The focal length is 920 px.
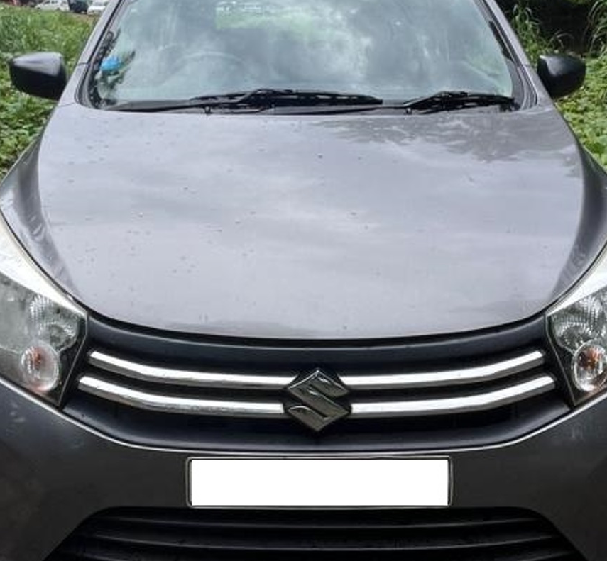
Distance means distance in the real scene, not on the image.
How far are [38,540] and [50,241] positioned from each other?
0.57 meters

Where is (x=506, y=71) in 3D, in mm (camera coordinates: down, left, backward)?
(-625, -608, -2767)

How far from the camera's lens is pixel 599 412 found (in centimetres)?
157

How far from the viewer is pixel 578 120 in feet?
23.0

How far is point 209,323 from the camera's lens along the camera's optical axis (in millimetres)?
1553

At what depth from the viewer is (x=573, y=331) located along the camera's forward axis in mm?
1619

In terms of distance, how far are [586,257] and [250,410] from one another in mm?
727

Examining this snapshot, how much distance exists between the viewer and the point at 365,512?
1.55m

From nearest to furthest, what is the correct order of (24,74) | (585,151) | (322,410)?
(322,410) → (585,151) → (24,74)

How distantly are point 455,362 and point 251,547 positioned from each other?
473mm

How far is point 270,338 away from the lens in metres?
1.53

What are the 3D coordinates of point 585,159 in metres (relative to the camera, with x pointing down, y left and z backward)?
(-0.29, -0.68, -2.22)

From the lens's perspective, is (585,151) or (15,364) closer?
(15,364)

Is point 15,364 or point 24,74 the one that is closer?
point 15,364

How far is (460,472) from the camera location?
1.51 metres

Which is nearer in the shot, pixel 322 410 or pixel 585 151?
pixel 322 410

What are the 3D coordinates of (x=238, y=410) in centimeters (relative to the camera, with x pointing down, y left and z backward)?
(22, 11, -152)

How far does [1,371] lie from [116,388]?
0.77ft

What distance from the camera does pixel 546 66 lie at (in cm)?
303

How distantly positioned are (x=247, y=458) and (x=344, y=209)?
0.62m

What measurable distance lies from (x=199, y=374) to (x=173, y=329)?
0.29 ft

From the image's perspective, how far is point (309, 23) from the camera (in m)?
2.87

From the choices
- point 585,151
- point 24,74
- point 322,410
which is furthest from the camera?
point 24,74
